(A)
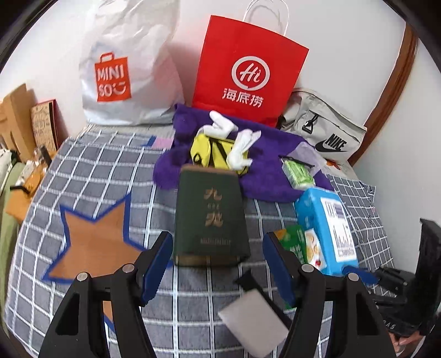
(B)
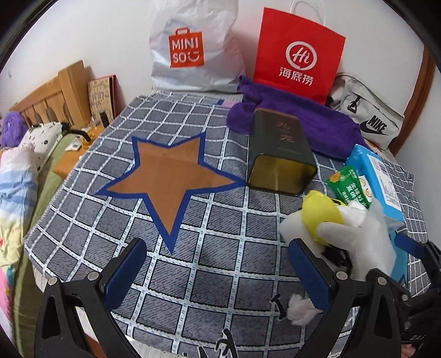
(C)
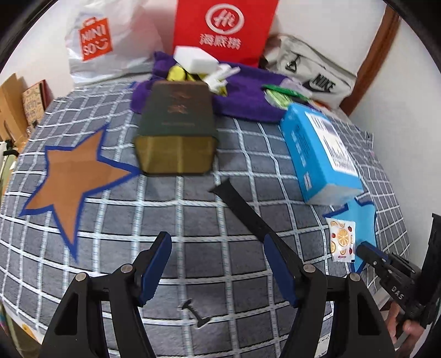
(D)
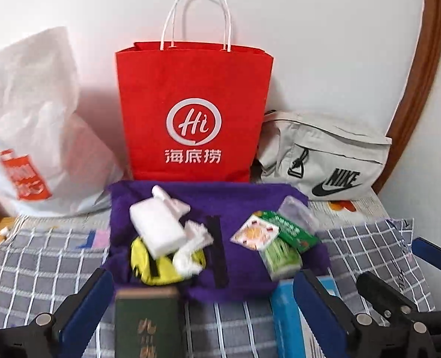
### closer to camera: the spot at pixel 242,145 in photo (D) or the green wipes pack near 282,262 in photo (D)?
The green wipes pack near 282,262 in photo (D)

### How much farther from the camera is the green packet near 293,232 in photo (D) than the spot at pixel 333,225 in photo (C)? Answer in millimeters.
176 millimeters

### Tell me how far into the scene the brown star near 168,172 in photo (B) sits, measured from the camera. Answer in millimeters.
223 millimeters

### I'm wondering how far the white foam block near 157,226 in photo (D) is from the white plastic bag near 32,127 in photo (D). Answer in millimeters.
219 millimeters

